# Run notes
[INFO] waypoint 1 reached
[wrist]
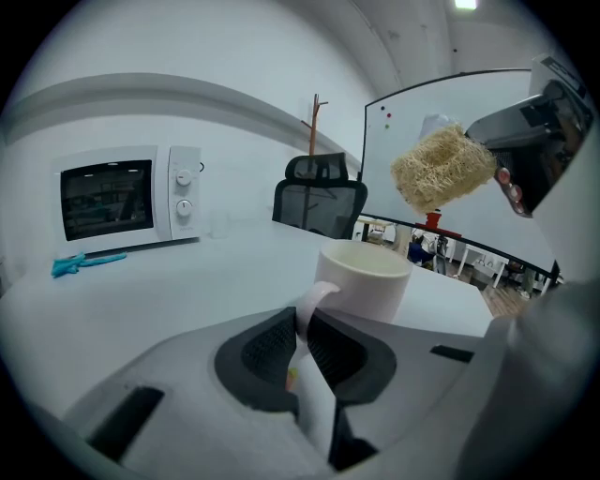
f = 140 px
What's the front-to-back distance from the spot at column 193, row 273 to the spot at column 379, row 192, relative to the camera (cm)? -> 62.0 centimeters
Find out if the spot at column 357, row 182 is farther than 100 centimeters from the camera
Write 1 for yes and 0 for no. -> 0
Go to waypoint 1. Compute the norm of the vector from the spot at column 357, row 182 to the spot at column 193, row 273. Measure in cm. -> 66.7 centimeters
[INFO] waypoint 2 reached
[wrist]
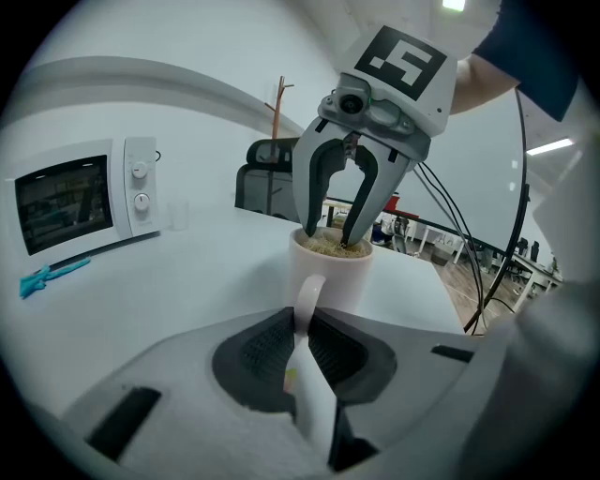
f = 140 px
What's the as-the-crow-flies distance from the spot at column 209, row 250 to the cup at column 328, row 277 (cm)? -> 26.5 centimeters
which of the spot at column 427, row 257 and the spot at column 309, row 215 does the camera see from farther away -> the spot at column 427, row 257
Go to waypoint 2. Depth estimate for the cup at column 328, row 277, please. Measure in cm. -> 11.3 centimeters
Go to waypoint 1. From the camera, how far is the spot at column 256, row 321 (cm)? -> 8.0 centimeters
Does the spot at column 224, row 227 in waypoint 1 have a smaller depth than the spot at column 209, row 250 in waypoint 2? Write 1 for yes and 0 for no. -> 0
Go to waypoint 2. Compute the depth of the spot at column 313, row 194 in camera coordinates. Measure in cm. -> 13.2 centimeters
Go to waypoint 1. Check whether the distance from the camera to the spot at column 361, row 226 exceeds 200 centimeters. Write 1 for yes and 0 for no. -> 1
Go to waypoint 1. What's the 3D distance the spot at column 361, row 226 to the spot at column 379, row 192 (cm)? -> 164.2 centimeters
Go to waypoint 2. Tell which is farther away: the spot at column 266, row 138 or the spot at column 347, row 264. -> the spot at column 266, row 138
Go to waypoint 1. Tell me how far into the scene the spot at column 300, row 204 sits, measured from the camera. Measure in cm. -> 75.1 centimeters
